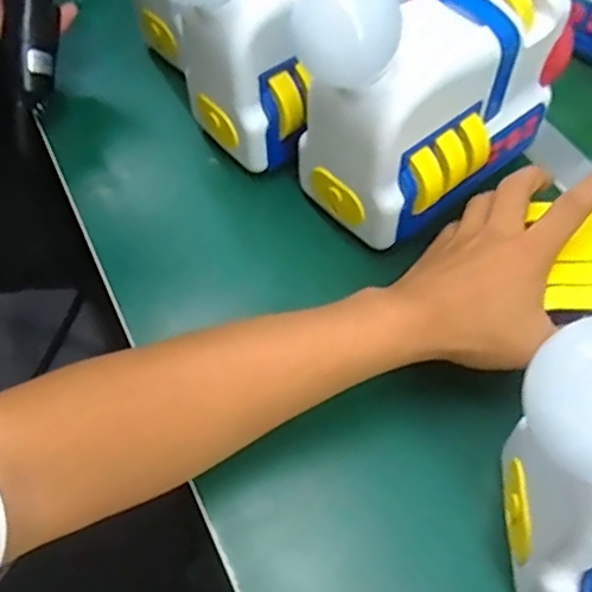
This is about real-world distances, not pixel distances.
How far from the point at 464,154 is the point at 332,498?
9.79 inches

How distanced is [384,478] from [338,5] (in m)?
0.282

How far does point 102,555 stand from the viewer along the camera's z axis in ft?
2.018

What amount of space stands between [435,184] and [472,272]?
3.38 inches

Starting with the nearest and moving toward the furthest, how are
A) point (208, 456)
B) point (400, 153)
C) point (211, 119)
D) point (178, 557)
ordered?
point (208, 456)
point (400, 153)
point (211, 119)
point (178, 557)

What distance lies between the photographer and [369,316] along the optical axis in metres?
0.378

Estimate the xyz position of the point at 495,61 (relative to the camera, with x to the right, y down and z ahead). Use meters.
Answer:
(0.126, -0.149, 0.419)

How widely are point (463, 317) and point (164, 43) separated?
381 millimetres

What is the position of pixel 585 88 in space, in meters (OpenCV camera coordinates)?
(0.272, -0.195, 0.620)

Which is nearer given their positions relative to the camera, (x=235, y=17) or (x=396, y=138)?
(x=396, y=138)

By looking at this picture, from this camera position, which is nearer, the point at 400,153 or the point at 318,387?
the point at 318,387

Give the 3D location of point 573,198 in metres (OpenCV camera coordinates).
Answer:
(0.171, -0.060, 0.406)

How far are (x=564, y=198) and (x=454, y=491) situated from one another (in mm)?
193

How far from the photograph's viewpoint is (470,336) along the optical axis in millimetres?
377

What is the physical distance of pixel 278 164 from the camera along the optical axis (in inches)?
21.21

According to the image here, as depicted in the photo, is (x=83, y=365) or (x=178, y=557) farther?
(x=178, y=557)

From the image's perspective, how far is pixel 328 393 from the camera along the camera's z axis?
38.0 cm

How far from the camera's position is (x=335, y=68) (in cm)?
36.3

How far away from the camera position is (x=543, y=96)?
49.8cm

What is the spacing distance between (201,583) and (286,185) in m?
0.386

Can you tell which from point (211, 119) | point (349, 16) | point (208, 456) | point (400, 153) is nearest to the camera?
point (349, 16)

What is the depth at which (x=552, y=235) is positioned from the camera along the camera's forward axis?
0.407 meters

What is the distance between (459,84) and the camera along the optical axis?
0.412 metres
